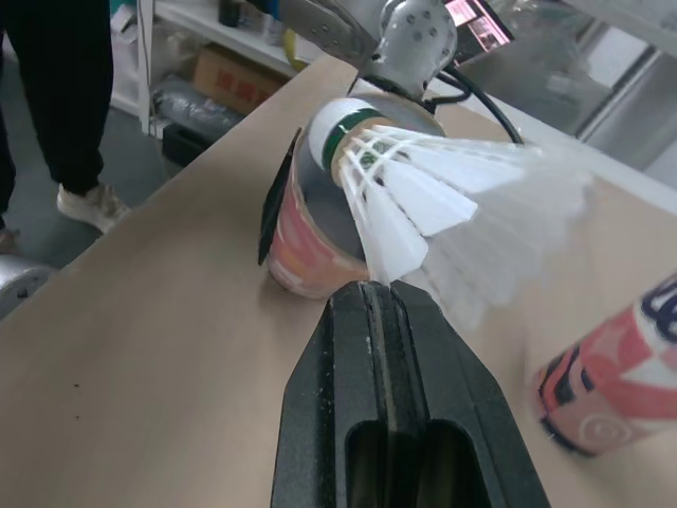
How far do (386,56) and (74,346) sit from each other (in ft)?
0.816

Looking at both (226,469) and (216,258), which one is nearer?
(226,469)

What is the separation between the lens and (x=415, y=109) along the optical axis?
0.508ft

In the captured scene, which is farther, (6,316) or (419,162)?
(6,316)

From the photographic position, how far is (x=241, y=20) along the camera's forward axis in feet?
4.164

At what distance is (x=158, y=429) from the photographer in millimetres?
190

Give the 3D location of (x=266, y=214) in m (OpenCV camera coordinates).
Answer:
(-0.046, -0.026, 0.251)

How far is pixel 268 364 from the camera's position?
231 mm

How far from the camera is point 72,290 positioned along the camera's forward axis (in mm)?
219

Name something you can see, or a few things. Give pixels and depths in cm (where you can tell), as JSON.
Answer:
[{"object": "shelf", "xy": [202, 21], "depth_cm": 124.1}, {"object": "cardboard box", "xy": [227, 74]}]

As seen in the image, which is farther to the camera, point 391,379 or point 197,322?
point 197,322

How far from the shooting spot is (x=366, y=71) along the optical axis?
27.6 centimetres

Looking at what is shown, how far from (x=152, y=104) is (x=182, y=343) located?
1.461 meters

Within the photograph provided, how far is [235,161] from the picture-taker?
0.338 m

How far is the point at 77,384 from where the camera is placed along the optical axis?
0.624ft

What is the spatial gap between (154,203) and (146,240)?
0.035 m

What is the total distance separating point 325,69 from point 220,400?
1.440 ft

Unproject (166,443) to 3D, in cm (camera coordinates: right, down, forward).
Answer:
(-8.0, 8.5, 18.7)
